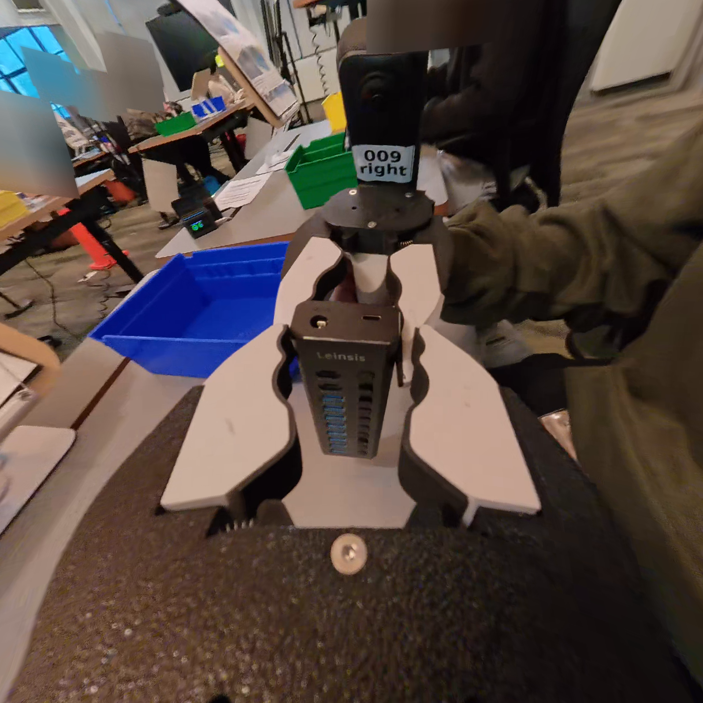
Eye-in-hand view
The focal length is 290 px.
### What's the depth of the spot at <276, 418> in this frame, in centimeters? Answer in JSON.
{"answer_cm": 7.9}

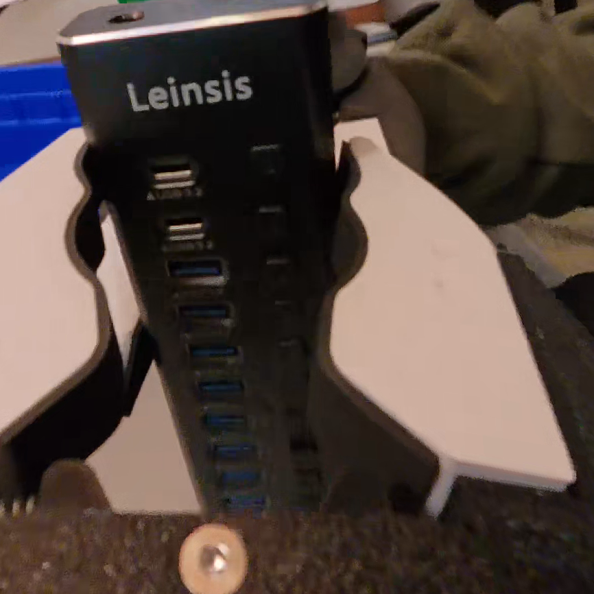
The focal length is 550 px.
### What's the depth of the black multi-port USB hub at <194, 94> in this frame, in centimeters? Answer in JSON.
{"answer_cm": 9.8}

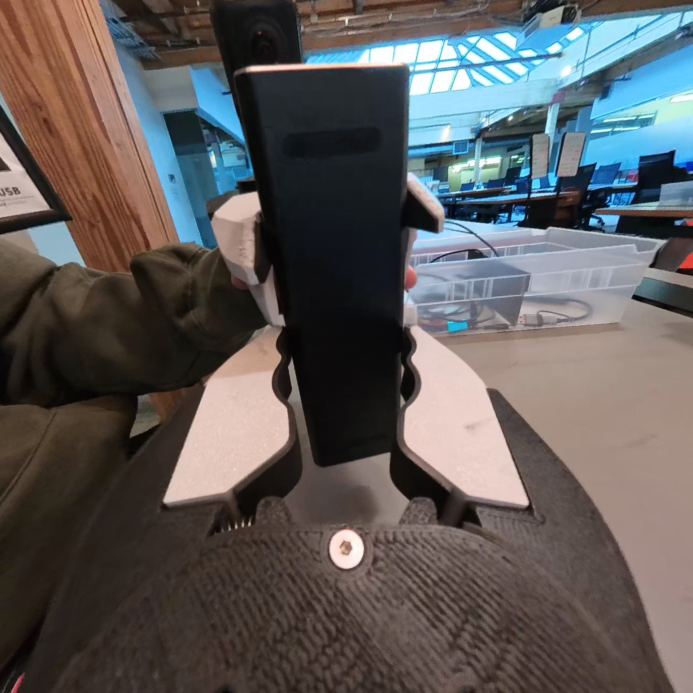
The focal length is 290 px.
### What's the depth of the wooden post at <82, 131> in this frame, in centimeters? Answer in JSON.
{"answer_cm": 61.6}

